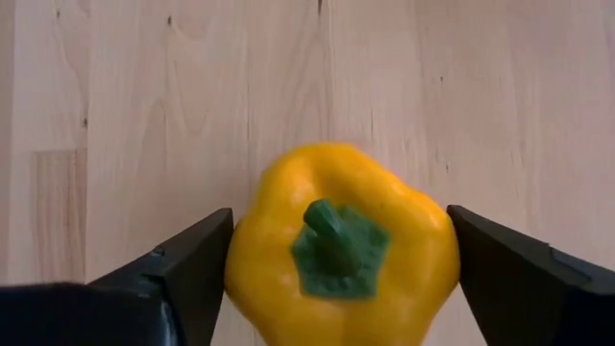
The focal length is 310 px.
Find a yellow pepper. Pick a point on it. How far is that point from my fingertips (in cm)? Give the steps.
Where the fingertips would meet: at (337, 227), depth ≈ 10.9 cm
Yellow pepper: at (342, 273), depth ≈ 8.0 cm
Ahead = object depth - fingertip depth = 8.0 - 10.9 = -2.9 cm
Right of the fingertips ≈ -0.2 cm
Down from the fingertips ≈ 0.7 cm
Total distance = sqrt(ahead^2 + right^2 + down^2) = sqrt((-2.9)^2 + (-0.2)^2 + 0.7^2) = 3.0 cm
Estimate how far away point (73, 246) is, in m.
0.16
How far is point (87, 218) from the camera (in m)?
0.16
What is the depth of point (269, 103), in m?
0.16
